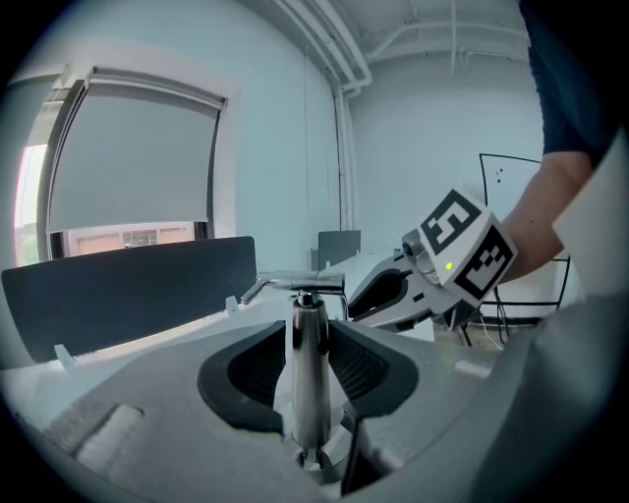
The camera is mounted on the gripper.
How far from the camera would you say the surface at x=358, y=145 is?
Looks like 1447 mm.
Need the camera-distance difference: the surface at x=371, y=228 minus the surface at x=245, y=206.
It's 930 mm deeper.
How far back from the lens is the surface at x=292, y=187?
Somewhere near 824 mm.
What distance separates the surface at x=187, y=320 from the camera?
About 334 mm from the camera.
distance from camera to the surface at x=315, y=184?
1030 mm from the camera.
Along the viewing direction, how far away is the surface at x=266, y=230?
684 mm, roughly.
